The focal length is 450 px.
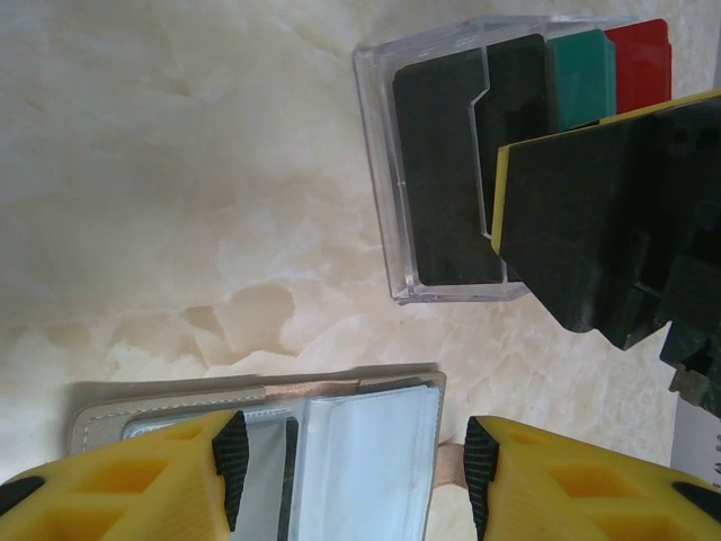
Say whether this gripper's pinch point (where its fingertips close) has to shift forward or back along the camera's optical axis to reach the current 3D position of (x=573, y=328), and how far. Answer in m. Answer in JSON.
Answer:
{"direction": "forward", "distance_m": 0.033}

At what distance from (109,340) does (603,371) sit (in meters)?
0.377

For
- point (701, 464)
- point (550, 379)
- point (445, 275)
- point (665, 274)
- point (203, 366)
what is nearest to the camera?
point (665, 274)

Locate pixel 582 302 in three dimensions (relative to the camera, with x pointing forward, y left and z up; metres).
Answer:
(0.122, -0.064, -0.008)

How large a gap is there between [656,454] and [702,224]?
1.738ft

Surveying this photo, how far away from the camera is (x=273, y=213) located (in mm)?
155

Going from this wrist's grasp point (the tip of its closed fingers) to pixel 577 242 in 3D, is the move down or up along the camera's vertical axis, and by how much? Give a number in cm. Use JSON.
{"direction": "up", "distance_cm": 4.3}

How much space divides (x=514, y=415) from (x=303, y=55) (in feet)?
0.777

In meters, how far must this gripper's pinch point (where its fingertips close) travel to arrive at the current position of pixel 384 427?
0.098

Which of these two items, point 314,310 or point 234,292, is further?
point 314,310

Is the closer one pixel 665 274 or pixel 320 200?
pixel 665 274

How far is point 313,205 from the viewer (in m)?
0.166

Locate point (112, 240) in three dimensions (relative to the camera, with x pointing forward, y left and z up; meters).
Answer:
(0.123, 0.067, 0.009)

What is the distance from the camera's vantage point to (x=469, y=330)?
0.237 meters

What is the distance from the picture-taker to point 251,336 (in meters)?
0.153

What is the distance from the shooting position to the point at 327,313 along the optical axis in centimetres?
17.4

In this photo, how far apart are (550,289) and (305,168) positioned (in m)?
0.093

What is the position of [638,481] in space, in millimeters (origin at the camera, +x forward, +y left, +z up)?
(64, -41, -30)

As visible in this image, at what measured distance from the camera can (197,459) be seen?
0.069 m

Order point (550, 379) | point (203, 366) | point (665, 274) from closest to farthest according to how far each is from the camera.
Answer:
point (665, 274) → point (203, 366) → point (550, 379)

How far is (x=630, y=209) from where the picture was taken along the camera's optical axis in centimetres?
10.6

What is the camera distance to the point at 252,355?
0.154 metres

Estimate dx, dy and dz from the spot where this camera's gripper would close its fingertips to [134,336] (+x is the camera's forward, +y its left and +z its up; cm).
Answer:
(3.5, 6.4, 1.6)

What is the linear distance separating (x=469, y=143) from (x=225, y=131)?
0.089 meters

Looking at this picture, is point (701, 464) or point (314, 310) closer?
point (314, 310)

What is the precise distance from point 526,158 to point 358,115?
76 millimetres

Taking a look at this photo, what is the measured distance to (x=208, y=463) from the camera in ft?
0.234
